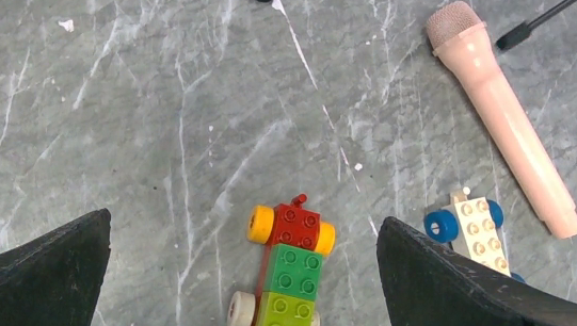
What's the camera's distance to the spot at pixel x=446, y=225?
Approx. 0.379 m

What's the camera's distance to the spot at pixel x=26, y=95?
Approx. 0.324 m

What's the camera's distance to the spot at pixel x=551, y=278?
Approx. 0.428 m

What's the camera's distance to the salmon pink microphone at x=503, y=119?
Approx. 0.421 m

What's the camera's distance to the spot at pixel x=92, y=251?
Approx. 0.131 m

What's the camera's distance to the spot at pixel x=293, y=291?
Approx. 0.300 m

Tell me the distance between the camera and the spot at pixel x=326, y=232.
Approx. 0.342 m

